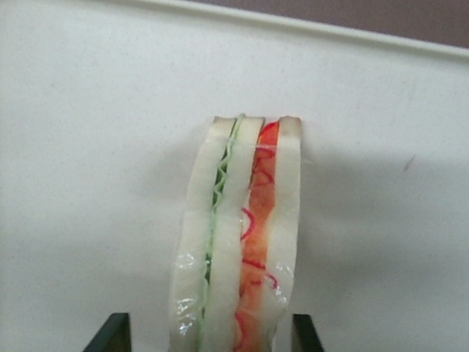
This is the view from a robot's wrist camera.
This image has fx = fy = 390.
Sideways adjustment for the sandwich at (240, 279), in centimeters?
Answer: right: 1.1
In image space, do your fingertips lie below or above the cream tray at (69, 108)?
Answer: below
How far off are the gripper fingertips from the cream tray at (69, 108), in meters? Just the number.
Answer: 0.136
